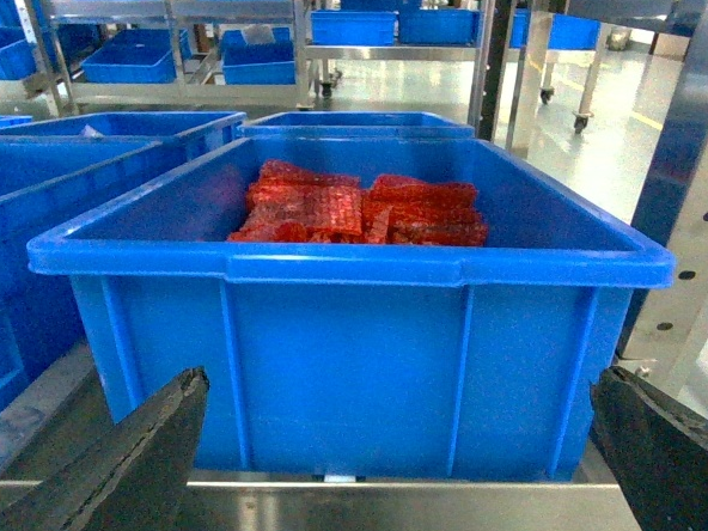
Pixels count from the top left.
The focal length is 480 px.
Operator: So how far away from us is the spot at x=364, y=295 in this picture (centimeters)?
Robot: 25.9 cm
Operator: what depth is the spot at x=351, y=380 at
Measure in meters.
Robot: 0.284 m
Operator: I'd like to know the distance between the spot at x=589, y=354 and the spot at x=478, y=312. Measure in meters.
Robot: 0.070 m
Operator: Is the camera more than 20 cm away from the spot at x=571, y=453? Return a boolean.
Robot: true
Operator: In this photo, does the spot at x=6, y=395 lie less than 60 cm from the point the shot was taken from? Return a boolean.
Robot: true
